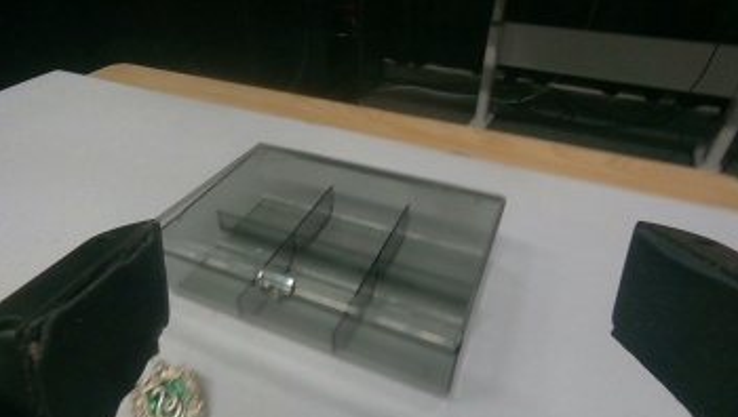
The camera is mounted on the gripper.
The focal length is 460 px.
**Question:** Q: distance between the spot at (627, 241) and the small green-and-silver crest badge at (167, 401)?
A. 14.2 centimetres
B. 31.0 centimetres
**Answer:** B. 31.0 centimetres

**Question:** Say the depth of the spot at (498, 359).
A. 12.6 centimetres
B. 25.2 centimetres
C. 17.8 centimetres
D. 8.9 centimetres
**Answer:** B. 25.2 centimetres

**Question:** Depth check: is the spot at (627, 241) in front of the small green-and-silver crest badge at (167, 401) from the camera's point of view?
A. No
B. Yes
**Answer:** A. No

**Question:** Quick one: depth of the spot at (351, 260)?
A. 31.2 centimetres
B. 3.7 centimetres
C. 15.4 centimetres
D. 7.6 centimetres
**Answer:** A. 31.2 centimetres

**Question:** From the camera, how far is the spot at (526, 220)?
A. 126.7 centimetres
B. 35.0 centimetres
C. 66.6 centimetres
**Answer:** B. 35.0 centimetres

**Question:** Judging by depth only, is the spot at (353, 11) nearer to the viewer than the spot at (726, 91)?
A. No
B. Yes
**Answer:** A. No

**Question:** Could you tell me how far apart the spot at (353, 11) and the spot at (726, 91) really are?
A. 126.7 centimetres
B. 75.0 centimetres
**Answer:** A. 126.7 centimetres

